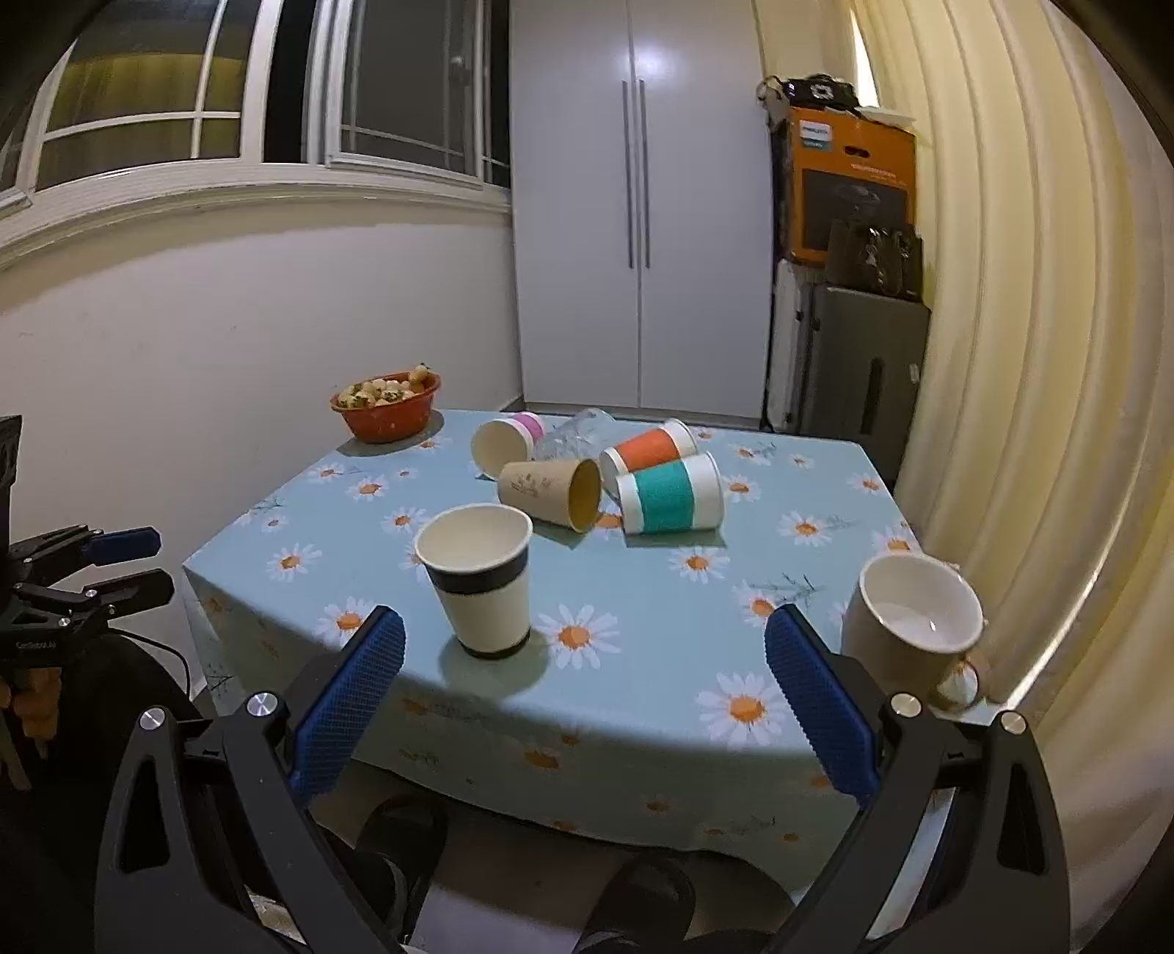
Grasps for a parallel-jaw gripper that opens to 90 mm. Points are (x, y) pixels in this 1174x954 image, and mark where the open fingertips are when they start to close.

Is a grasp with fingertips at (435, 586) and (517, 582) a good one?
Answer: No

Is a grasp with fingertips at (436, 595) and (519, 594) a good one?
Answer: No

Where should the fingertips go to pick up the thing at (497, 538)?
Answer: [[417, 586], [544, 561]]

